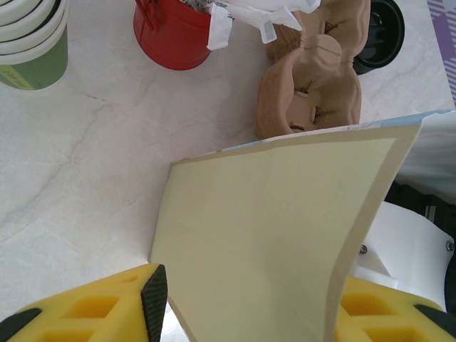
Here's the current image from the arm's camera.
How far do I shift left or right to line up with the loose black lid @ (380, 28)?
215 mm to the right

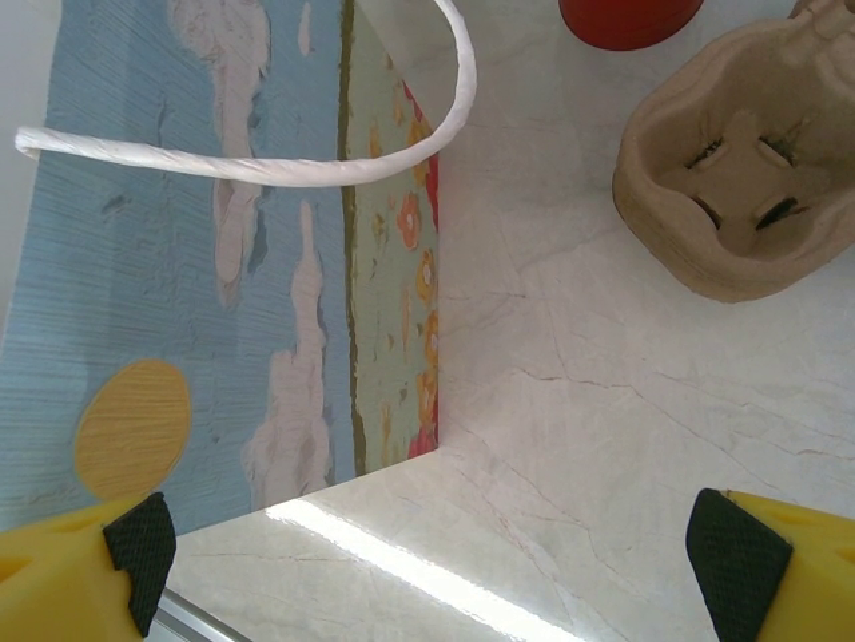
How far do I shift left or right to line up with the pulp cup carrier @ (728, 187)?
152 mm to the right

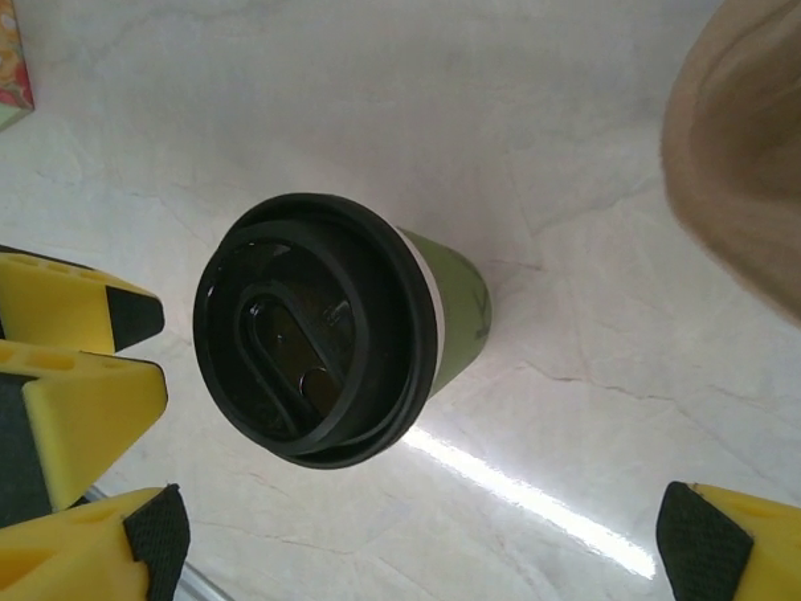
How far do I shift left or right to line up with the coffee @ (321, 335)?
29 mm to the left

